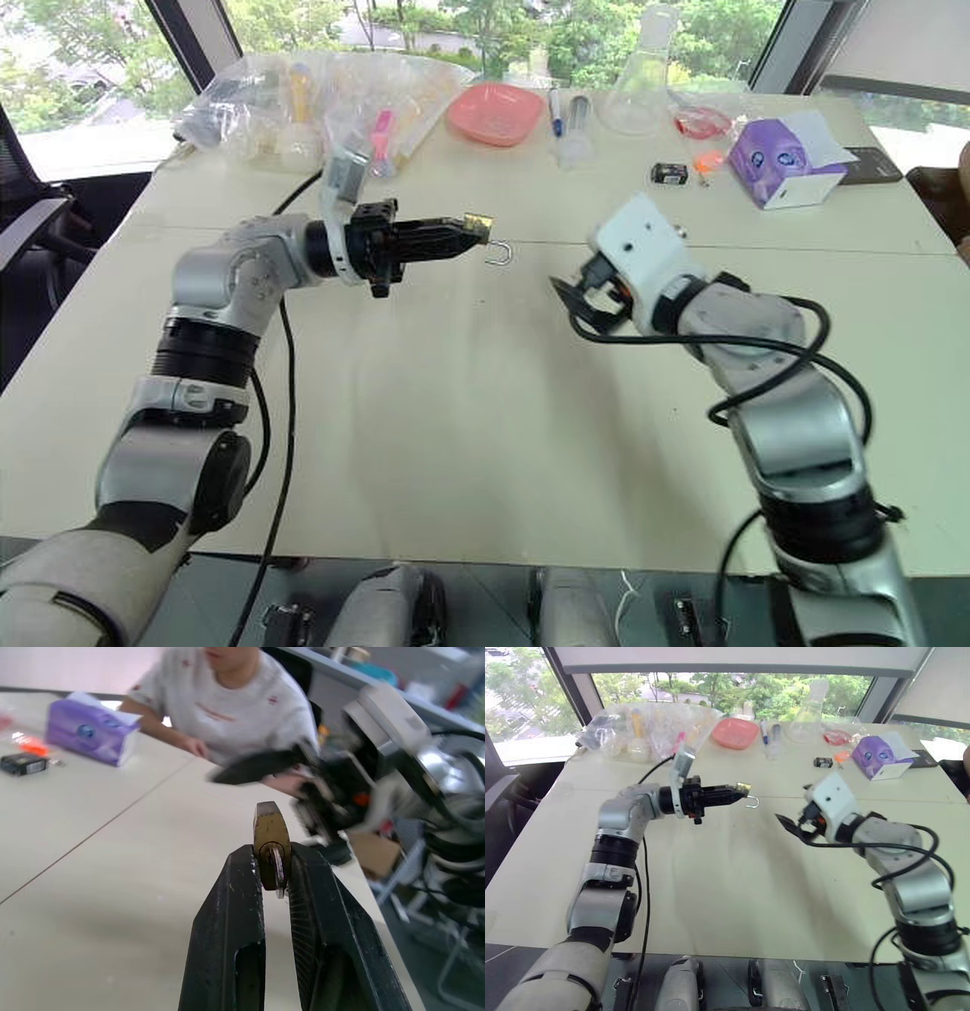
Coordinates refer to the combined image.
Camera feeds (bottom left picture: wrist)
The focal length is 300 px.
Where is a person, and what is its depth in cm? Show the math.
Pixel: (234, 693)
Endpoints: (120, 706), (311, 706)
Apparent span = 311 - 120 = 191 px
Actual span ≈ 53.1 cm
Distance from the camera = focal length × actual span / apparent span = 300 × 53.1 / 191 = 83.4 cm
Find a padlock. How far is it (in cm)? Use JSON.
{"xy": [270, 837], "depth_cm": 9.7}
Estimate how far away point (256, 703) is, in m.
0.782
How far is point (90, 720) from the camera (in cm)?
43.3
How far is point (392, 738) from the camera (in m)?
0.171
